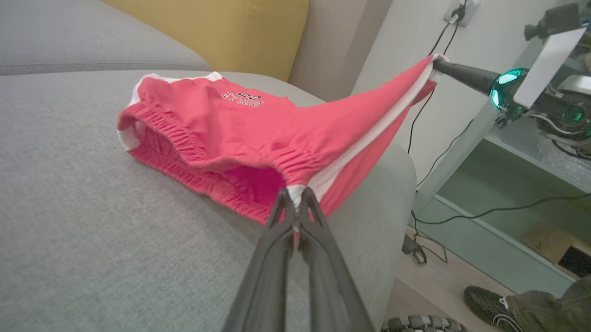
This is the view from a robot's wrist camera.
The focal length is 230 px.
- What's the camera depth reading for the surface at (101, 141)? Tell me briefly.
- The surface at (101, 141) sits 20 cm from the camera.
- i need the depth for the surface at (124, 140)
Use a full sentence.
- The surface at (124, 140) lies at roughly 18 cm from the camera.
- Please determine whether the surface at (146, 46) is closer to the camera than the surface at (393, 191). Reply YES or NO.
- NO.
- Between the surface at (101, 141) and the surface at (311, 59), how far is it? Use a full sentence.
- The direct distance between the surface at (311, 59) and the surface at (101, 141) works out to 84 cm.
- If you stretched a string from the surface at (124, 140) straight to the surface at (393, 191), how long would it be? Use a full sentence.
- Measured in 3D, the distance from the surface at (124, 140) to the surface at (393, 191) is 33 cm.
